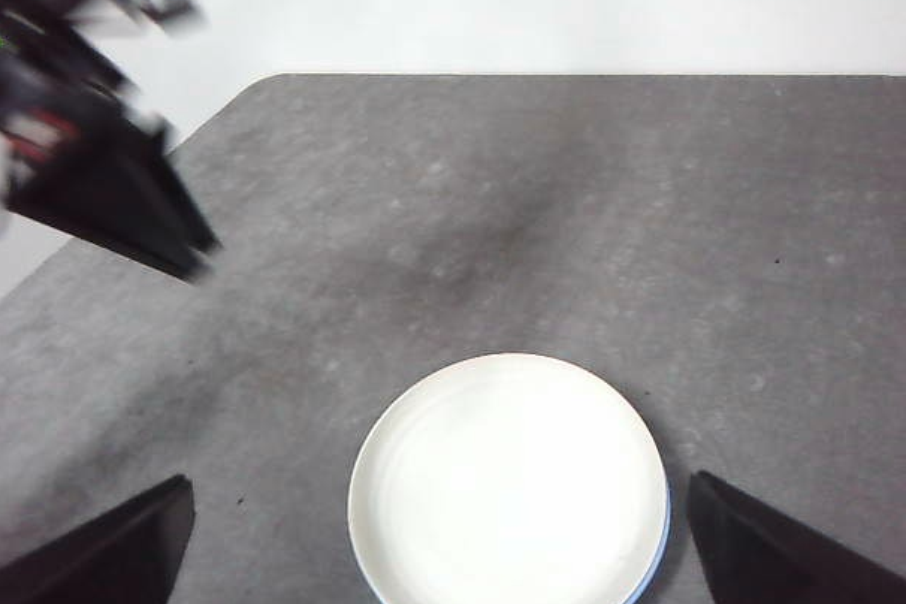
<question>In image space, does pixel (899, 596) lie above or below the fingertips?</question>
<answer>below</answer>
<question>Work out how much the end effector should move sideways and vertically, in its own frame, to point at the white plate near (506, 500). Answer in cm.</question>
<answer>right by 4.4 cm, down by 19.7 cm</answer>
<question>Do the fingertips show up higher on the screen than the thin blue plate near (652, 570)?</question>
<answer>yes</answer>
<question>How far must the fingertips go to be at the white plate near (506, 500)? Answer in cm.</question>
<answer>34.3 cm</answer>
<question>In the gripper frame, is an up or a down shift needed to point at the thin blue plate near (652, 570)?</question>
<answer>down</answer>
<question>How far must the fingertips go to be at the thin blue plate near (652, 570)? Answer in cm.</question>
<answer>30.8 cm</answer>
